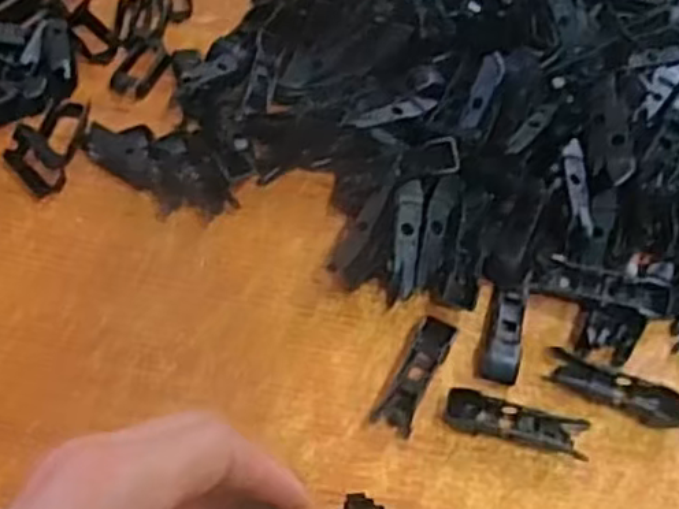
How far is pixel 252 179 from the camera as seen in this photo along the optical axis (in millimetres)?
515

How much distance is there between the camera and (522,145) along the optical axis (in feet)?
1.649

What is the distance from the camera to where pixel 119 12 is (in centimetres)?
58.8

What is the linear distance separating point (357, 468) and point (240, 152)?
201mm

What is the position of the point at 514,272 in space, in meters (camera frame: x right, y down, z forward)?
(0.092, 0.010, 0.468)

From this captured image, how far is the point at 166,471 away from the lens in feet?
0.906

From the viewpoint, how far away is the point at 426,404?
0.434 m

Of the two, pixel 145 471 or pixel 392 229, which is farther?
pixel 392 229

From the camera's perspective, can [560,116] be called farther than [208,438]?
Yes

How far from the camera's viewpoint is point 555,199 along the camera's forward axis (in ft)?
1.600

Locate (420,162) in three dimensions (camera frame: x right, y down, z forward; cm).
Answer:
(4.6, -5.2, 49.6)

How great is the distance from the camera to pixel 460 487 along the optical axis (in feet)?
1.348

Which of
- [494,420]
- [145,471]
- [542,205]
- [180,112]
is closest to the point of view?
[145,471]

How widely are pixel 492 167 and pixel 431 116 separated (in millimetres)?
52

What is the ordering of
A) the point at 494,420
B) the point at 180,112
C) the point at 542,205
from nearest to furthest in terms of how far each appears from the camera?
the point at 494,420 < the point at 542,205 < the point at 180,112

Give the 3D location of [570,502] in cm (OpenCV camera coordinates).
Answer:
(10.6, 11.5, 41.1)

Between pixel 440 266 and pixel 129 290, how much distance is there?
0.164 meters

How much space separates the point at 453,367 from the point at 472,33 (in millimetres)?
213

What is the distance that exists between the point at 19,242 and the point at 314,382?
17.9cm

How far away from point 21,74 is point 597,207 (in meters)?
0.348

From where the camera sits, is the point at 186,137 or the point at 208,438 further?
the point at 186,137

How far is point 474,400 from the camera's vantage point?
1.409 ft

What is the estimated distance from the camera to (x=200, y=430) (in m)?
0.297
